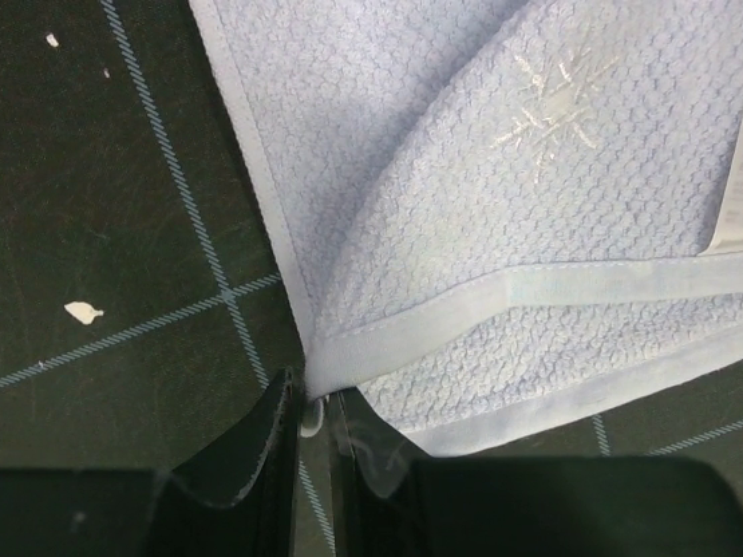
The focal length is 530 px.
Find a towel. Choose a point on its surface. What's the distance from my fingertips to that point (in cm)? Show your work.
Where the fingertips would meet: pixel (313, 388), depth ≈ 14.9 cm
Towel: pixel (489, 177), depth ≈ 15.2 cm
Forward = object depth - fingertip depth = 15.2 - 14.9 = 0.3 cm
Right of the fingertips ≈ 5.1 cm
Down from the fingertips ≈ -6.1 cm
Straight-line distance = √(forward² + right² + down²) = √(0.3² + 5.1² + (-6.1)²) = 8.0 cm
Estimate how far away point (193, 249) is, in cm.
16.7
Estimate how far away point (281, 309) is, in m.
0.17
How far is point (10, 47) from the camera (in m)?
0.15
